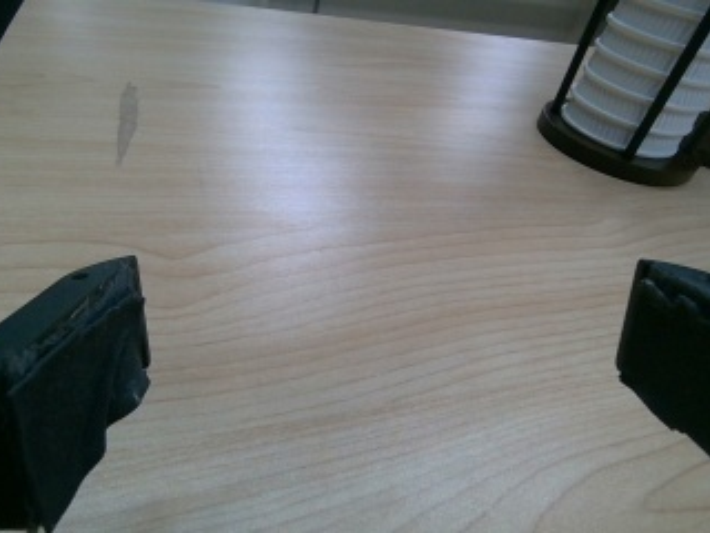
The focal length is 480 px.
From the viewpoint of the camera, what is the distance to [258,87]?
1.012 ft

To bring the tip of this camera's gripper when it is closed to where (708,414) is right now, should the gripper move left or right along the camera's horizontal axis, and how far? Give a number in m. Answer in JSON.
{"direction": "right", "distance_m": 0.048}

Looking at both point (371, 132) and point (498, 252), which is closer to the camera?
point (498, 252)

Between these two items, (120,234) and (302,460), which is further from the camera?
(120,234)

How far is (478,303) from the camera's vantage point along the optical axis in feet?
0.63

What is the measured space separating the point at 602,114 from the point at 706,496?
237 mm

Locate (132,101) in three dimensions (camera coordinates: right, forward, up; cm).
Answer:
(-12.4, 26.0, 9.2)

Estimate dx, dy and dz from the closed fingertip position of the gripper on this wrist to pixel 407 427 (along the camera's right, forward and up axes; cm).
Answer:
(1.1, 2.9, -4.0)

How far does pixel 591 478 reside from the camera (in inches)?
5.63

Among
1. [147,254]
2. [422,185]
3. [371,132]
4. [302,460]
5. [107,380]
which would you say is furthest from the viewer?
[371,132]

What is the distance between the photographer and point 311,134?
10.76 inches

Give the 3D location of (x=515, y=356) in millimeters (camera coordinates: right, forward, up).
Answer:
(57, 175, -32)

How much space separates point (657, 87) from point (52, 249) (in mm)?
326

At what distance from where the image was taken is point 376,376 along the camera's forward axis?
155 millimetres

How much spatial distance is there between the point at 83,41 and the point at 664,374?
0.36m

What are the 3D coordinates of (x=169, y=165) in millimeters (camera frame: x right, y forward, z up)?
(-87, 221, 47)

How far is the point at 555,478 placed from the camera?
0.461ft

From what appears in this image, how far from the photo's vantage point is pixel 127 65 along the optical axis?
29.5 cm

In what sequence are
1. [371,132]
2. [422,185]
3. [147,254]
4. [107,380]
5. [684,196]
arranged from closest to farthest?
[107,380], [147,254], [422,185], [371,132], [684,196]

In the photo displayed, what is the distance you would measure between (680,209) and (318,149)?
0.720ft

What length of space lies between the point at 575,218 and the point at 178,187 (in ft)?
0.66

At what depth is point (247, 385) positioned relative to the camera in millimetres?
142

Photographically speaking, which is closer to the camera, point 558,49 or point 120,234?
point 120,234

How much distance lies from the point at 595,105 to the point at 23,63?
34.9 centimetres

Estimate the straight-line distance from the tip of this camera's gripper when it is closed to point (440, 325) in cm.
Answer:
7.1

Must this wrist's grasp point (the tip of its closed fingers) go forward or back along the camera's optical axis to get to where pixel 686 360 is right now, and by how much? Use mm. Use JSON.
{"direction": "back", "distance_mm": 38}

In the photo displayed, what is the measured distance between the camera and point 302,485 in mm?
123
